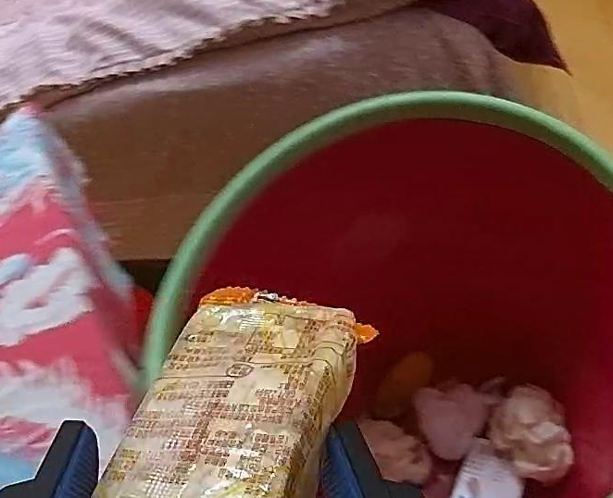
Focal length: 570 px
How far away does the noodle packet at <227, 477> sit from the point where this was shot?
A: 436 millimetres
B: 205 millimetres
C: 96 millimetres
C: 96 millimetres
Tell me how far into the scene the spot at <169, 328> sits, measured from the camera.
A: 1833 millimetres
B: 946 millimetres
C: 489 millimetres
D: 252 millimetres
D: 252 millimetres
Work out whether the spot at <43, 261> or the spot at <289, 16> is the more distant one.
A: the spot at <43, 261>
B: the spot at <289, 16>
B: the spot at <289, 16>
What depth would a depth sensor at the camera report for the spot at <604, 318>?
A: 156 millimetres
B: 956 millimetres
C: 523 millimetres
D: 286 millimetres
D: 286 millimetres
